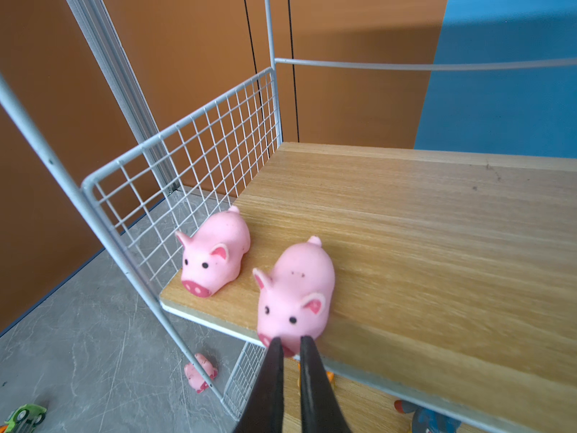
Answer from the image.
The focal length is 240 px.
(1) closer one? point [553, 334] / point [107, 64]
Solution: Point [553, 334].
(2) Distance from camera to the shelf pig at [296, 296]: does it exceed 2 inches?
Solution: Yes.
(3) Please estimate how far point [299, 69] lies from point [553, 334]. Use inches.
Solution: 15.9 inches.
